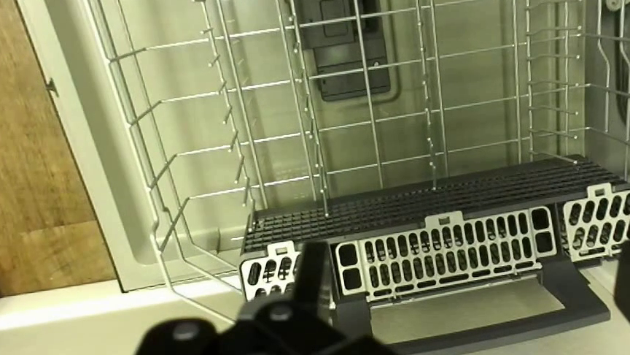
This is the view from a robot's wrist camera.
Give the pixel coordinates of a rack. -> (375, 122)
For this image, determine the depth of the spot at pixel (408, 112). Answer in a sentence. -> It's about 29.1 inches away.
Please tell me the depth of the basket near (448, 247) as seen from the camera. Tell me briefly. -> Around 22.7 inches.
